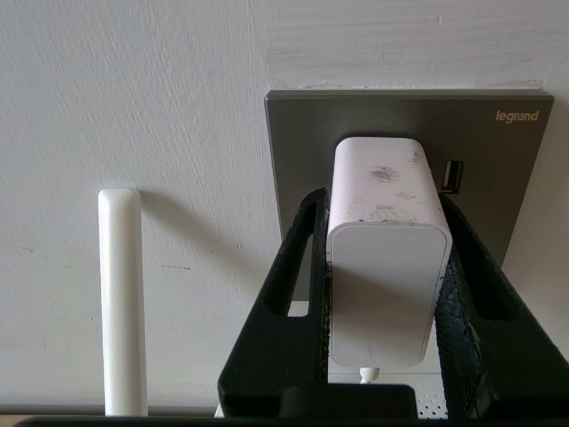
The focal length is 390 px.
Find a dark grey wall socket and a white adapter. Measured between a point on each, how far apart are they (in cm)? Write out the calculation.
Dark grey wall socket: pixel (497, 153), depth ≈ 12.5 cm
White adapter: pixel (387, 255), depth ≈ 9.5 cm
Gap in the image plane ≈ 5.0 cm
Depth gap = 12.5 - 9.5 = 3.0 cm
Straight-line distance = √(gap in the image plane² + depth gap²) = √(5.0² + 3.0²) = 5.8 cm
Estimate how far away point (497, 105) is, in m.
0.12
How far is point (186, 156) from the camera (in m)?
0.14
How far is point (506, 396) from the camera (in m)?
0.07
